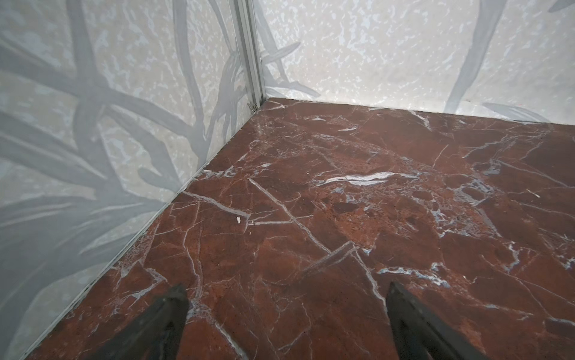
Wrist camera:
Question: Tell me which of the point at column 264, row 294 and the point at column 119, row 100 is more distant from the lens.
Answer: the point at column 119, row 100

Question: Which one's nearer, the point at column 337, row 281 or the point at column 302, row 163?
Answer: the point at column 337, row 281

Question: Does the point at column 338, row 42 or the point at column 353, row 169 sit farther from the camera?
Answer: the point at column 338, row 42

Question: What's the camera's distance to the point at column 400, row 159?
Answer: 27.4 centimeters

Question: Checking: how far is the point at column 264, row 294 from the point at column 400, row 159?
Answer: 23.4 centimeters

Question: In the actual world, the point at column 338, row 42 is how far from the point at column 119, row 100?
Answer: 35.5 centimeters

